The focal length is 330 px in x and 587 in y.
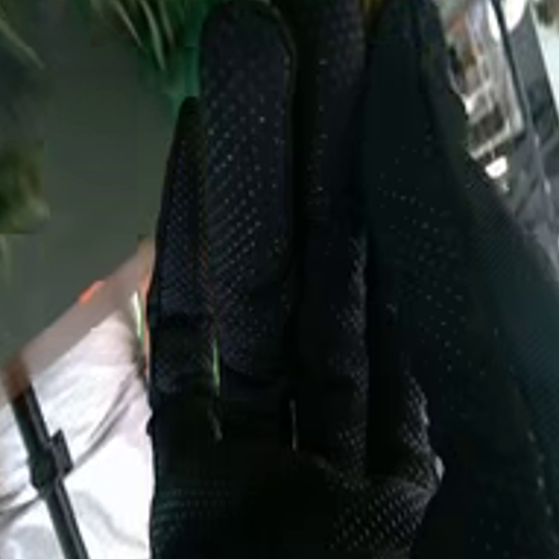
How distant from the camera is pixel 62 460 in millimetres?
371

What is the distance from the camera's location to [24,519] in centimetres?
62.3

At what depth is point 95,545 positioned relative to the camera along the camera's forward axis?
645mm

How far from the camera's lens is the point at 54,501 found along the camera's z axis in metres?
0.361

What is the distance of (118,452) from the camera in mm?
683

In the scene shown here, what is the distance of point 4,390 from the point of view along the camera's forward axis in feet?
0.982

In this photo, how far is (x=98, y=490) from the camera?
656mm

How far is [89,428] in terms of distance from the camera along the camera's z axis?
65.7 centimetres
